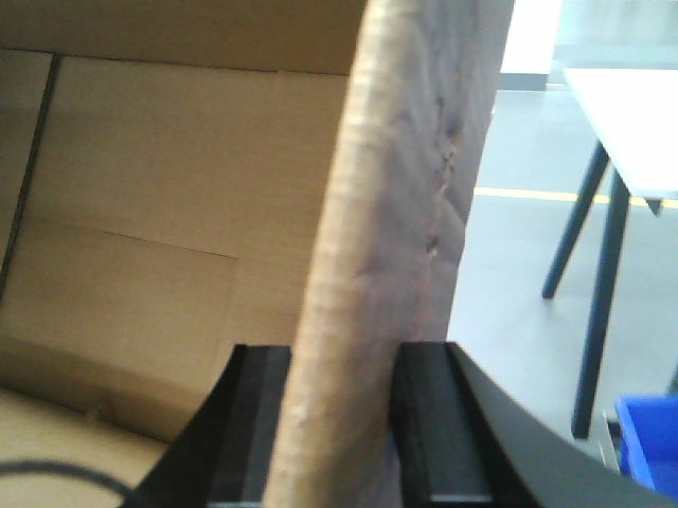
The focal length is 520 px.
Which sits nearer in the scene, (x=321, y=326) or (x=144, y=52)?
(x=321, y=326)

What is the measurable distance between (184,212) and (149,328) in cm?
8.3

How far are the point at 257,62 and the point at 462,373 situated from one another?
293 mm

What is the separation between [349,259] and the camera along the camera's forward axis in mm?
74

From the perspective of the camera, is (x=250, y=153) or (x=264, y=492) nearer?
(x=264, y=492)

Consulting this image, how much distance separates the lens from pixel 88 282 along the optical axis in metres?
0.385

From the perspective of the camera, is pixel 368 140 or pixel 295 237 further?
pixel 295 237

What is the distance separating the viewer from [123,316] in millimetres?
370

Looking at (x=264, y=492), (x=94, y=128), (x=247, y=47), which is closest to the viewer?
(x=264, y=492)

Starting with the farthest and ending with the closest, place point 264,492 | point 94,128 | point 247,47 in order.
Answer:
point 94,128, point 247,47, point 264,492

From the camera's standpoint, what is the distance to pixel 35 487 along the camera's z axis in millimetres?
254

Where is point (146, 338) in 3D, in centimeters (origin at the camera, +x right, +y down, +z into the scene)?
(-13.0, 7.0, 36.0)

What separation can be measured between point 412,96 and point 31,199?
0.408 m

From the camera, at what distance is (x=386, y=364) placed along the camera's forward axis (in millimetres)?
94

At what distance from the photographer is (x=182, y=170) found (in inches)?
14.48

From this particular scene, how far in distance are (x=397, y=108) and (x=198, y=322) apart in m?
0.299

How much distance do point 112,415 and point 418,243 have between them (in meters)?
0.317

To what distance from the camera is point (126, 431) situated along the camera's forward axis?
347 mm

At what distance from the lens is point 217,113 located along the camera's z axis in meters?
0.364

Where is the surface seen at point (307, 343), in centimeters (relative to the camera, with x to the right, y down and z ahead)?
(-0.4, 1.5, 7.4)

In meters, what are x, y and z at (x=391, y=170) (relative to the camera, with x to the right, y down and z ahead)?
(0.008, -0.010, 0.079)

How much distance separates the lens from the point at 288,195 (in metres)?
0.340

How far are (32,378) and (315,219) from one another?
0.237m
